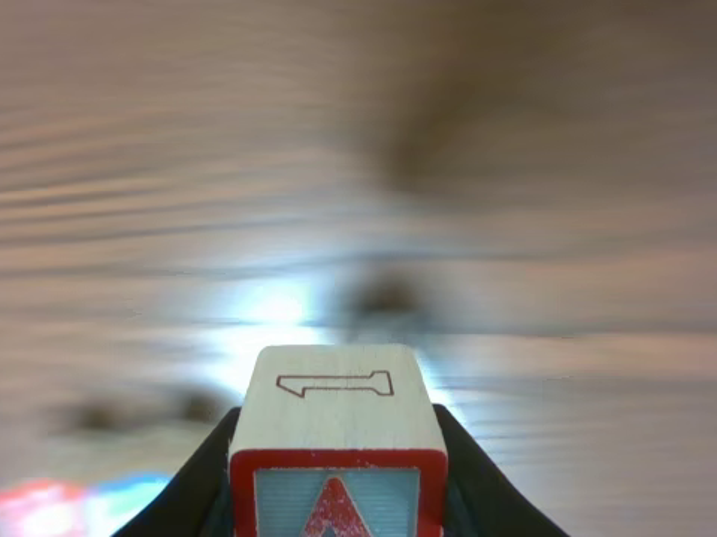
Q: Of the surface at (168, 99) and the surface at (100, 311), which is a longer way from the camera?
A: The surface at (100, 311).
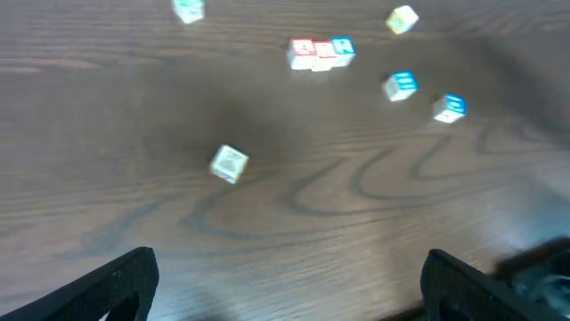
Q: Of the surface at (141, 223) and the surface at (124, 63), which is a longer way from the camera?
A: The surface at (124, 63).
